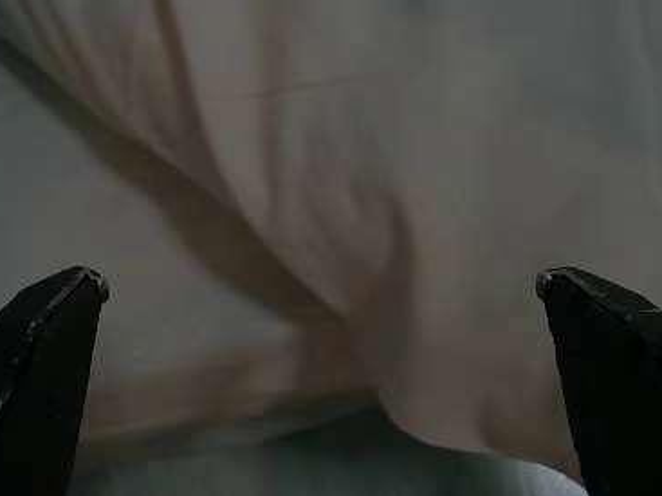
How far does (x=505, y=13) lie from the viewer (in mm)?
192

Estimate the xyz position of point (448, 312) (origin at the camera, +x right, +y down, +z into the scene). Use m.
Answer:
(0.031, 0.017, 0.203)

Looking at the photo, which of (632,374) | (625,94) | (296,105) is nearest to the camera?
(632,374)

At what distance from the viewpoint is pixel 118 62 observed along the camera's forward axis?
0.244 meters

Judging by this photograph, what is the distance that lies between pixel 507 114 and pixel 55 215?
0.703 ft

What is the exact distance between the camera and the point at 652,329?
3.52 inches

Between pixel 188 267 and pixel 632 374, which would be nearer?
pixel 632 374

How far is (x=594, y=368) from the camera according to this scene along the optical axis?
0.100 m

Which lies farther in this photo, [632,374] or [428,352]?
[428,352]

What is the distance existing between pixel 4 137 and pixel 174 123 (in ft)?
0.471

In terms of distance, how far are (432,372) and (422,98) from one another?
7.7 centimetres

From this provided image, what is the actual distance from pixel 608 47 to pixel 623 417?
0.387 feet

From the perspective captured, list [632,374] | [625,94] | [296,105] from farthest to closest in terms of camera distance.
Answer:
[296,105] > [625,94] > [632,374]

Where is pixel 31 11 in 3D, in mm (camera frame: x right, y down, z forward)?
(-114, -90, 267)

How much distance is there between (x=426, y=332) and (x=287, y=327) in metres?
0.105

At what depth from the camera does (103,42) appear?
0.246m

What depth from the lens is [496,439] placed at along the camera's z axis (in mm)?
214

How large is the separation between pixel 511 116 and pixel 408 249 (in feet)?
0.145

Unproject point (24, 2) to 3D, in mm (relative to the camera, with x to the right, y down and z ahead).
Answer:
(-117, -94, 267)

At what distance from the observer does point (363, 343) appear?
238 millimetres

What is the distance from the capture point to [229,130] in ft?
0.733

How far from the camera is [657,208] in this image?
0.579 feet

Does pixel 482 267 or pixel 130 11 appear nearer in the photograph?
pixel 482 267
